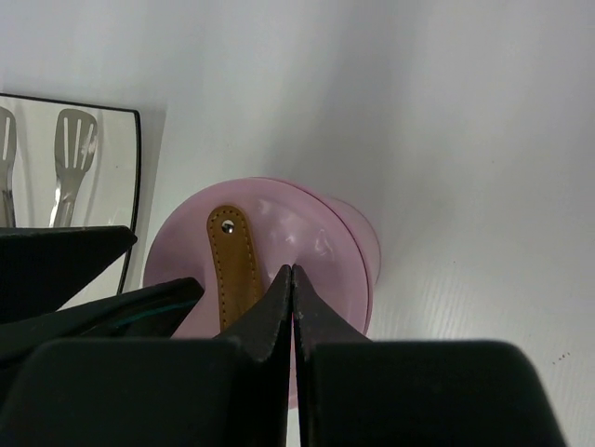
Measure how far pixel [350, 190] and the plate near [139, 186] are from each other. 19.7 cm
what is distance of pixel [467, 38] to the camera 27.7 cm
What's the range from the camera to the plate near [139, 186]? 34.3 cm
